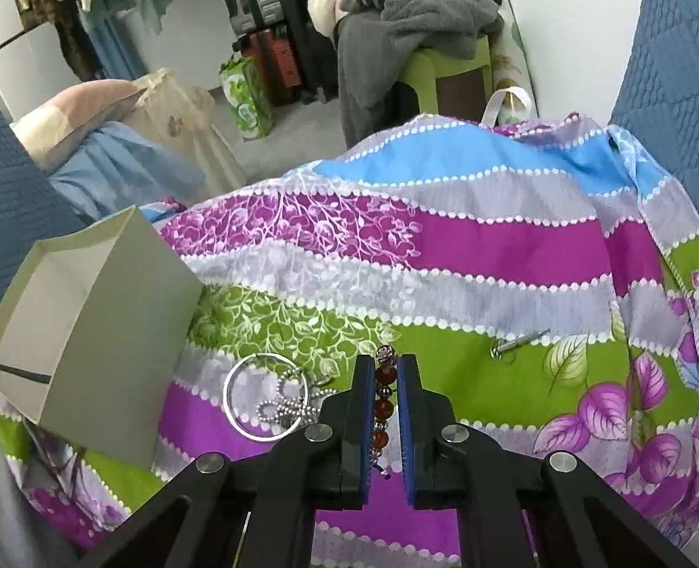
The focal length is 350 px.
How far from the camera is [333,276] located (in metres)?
0.29

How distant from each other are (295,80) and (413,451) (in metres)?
1.75

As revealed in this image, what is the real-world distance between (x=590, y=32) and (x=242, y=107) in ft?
4.34

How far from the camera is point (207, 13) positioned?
5.137ft

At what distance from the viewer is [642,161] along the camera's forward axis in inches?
8.44

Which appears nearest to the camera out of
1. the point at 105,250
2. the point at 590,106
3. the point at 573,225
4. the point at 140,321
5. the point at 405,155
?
the point at 140,321

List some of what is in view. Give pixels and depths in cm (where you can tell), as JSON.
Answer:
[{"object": "amber bead strand", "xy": [384, 402]}, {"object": "small pin", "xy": [517, 343], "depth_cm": 21.9}, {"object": "striped cloth", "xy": [475, 248], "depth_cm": 27.1}, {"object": "open box", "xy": [82, 322], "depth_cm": 17.9}, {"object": "silver hoop", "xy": [264, 396]}]

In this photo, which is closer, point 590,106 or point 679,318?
point 679,318

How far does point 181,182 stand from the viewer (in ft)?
2.15

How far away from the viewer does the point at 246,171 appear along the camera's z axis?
50.53 inches

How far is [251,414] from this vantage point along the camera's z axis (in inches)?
8.89

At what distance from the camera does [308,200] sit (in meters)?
0.33

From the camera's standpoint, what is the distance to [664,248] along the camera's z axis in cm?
18.9

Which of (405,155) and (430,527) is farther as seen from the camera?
(405,155)

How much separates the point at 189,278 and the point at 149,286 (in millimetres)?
52

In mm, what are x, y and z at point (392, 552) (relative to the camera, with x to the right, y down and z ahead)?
(20, 155, 157)

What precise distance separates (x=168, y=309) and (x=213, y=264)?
2.76 inches

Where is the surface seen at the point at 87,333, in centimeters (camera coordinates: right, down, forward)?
(-17.4, 3.4, 18.2)
